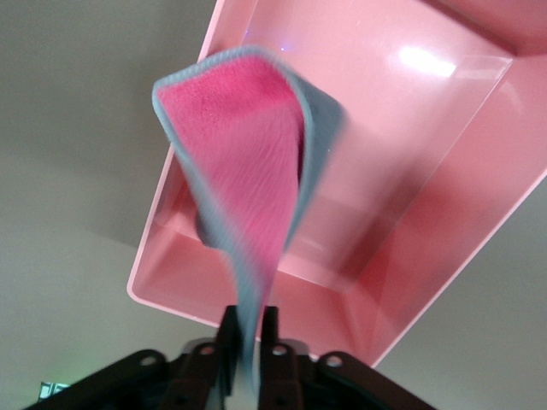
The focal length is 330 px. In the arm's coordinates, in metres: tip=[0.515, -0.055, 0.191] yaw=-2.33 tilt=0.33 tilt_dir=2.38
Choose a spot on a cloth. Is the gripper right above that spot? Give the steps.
Cloth: pixel (239, 196)
Going straight down, the gripper lands at: (253, 326)
Error right in the image ≈ -0.007 m
Error up in the image ≈ 0.054 m
Image right, in the arm's axes = (cos(yaw), sin(yaw)) = (cos(-2.33), sin(-2.33)) = (-0.688, -0.725)
Image up, in the arm's axes = (-sin(yaw), cos(yaw)) = (0.725, -0.688)
Move = error right × image right + error up × image up = -0.007 × (-0.688, -0.725) + 0.054 × (0.725, -0.688) = (0.044, -0.032) m
New position = tip + move = (0.515, -0.055) + (0.044, -0.032) = (0.559, -0.087) m
Length of the move = √(0.044² + (-0.032)²) = 0.054 m
Lined up (within 0.02 m)? 0.054 ≥ 0.02, so no
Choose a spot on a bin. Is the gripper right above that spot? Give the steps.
Bin: pixel (444, 214)
Going straight down, the gripper lands at: (253, 326)
Error right in the image ≈ 0.164 m
Error up in the image ≈ -0.012 m (as if seen from straight overhead; perspective puts the point's pixel above the landing spot)
Image right, in the arm's axes = (cos(yaw), sin(yaw)) = (cos(-2.33), sin(-2.33)) = (-0.688, -0.725)
Image up, in the arm's axes = (-sin(yaw), cos(yaw)) = (0.725, -0.688)
Move = error right × image right + error up × image up = 0.164 × (-0.688, -0.725) + (-0.012) × (0.725, -0.688) = (-0.122, -0.111) m
New position = tip + move = (0.515, -0.055) + (-0.122, -0.111) = (0.393, -0.166) m
Length of the move = √((-0.122)² + (-0.111)²) = 0.165 m
Lined up (within 0.02 m)? 0.165 ≥ 0.02, so no
